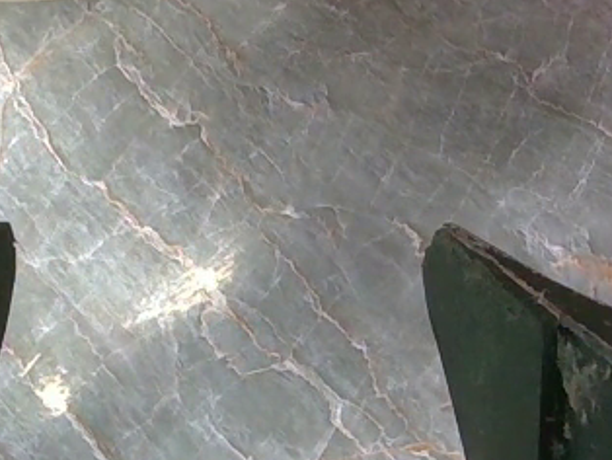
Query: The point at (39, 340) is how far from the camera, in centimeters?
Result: 28.1 cm
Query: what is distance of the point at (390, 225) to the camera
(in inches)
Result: 10.8 in
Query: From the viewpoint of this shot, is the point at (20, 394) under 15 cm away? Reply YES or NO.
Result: NO
